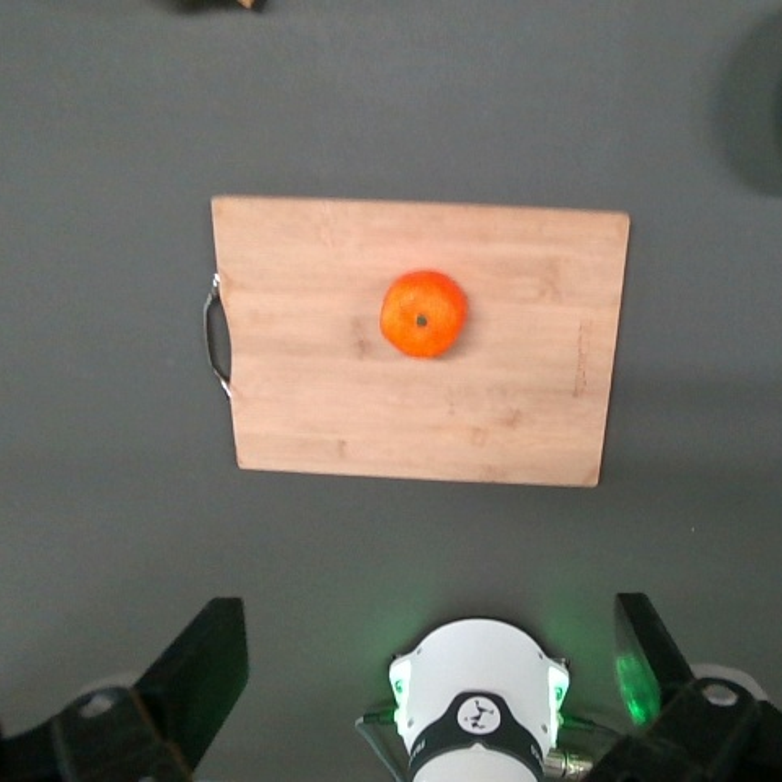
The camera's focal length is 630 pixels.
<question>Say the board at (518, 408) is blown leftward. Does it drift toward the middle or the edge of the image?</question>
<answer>The middle.</answer>
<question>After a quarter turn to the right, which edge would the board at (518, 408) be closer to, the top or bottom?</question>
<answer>Bottom.</answer>
